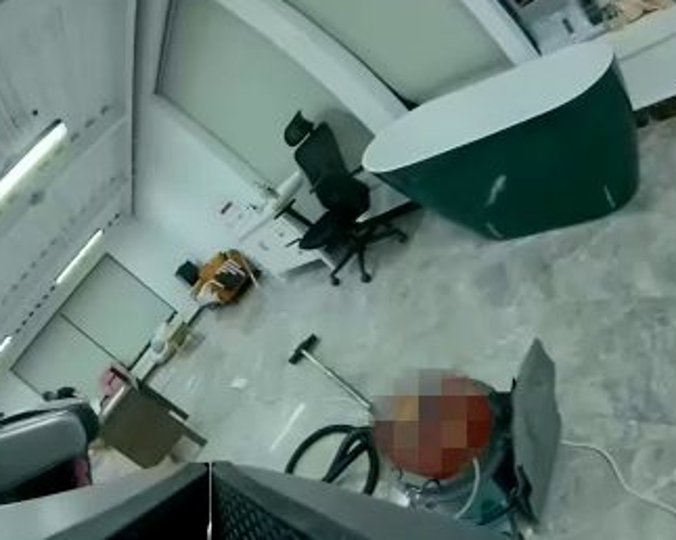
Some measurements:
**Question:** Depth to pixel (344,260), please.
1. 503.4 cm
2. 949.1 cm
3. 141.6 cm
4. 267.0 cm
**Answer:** 4

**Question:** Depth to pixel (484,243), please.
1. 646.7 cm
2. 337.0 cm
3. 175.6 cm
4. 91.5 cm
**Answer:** 3

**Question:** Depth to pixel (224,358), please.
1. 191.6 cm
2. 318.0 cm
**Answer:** 2

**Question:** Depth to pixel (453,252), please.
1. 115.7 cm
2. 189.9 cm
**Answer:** 2

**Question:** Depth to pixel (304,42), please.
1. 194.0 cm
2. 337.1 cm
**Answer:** 1

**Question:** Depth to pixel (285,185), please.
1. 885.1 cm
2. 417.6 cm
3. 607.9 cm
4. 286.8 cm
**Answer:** 4

